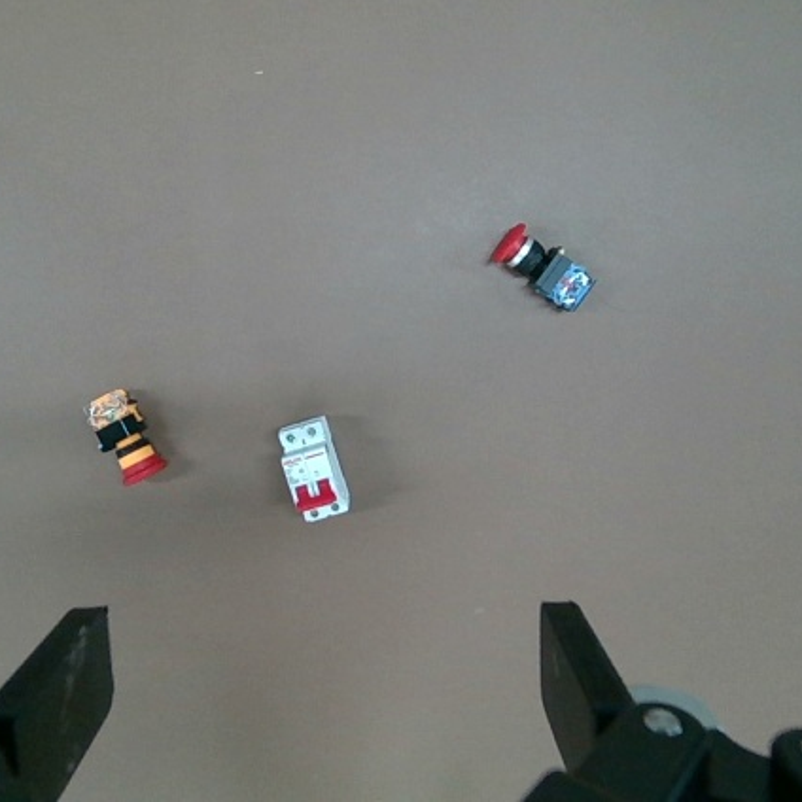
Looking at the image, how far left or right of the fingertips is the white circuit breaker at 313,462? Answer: 32 millimeters left.
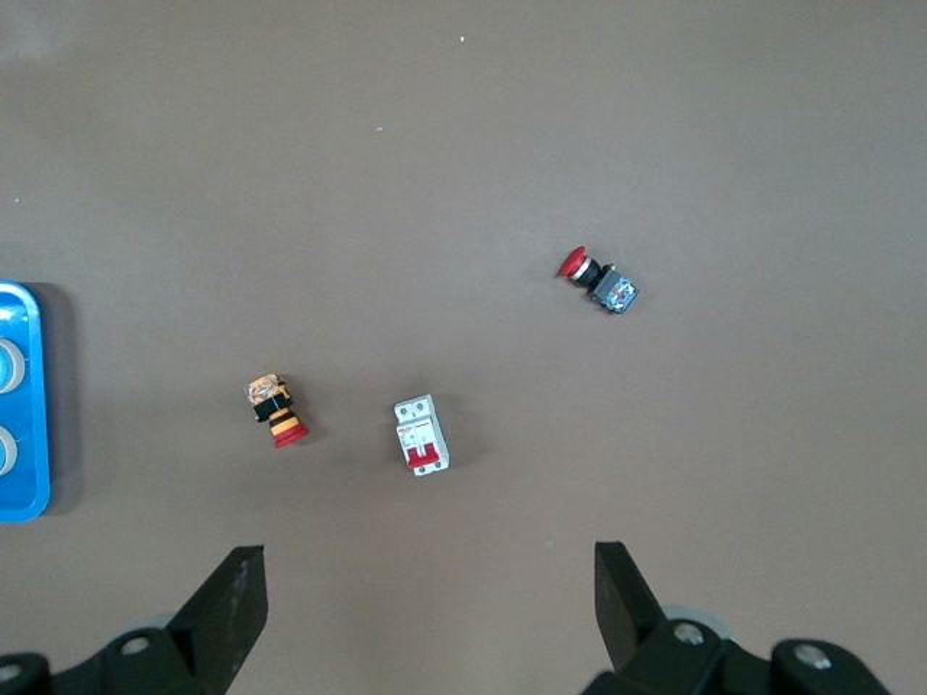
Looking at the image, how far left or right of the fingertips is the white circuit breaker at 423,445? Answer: 28 millimeters left.
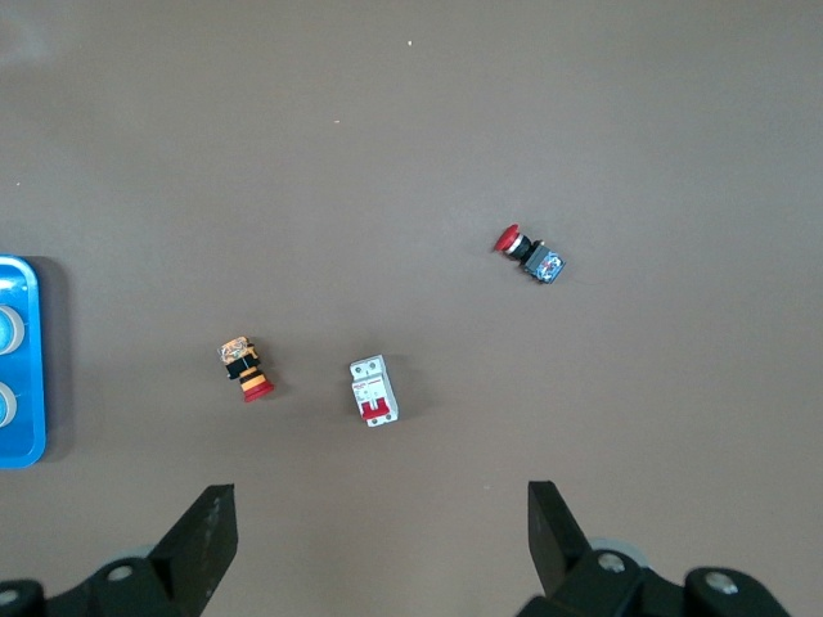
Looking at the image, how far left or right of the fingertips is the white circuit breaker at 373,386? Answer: 32 millimeters left.
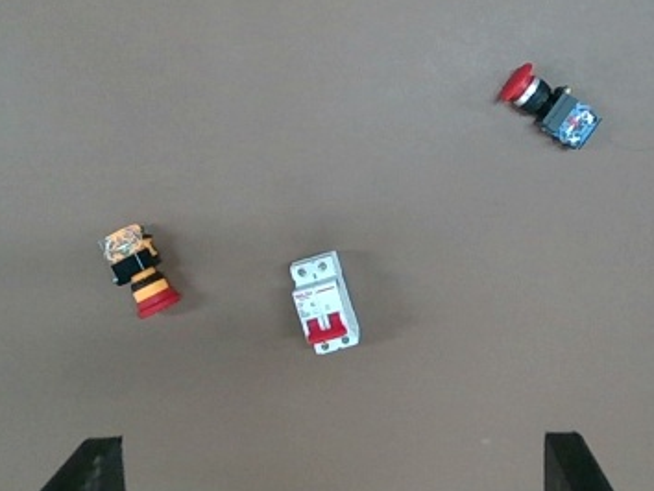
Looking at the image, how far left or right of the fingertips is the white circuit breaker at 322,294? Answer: 31 millimeters left.
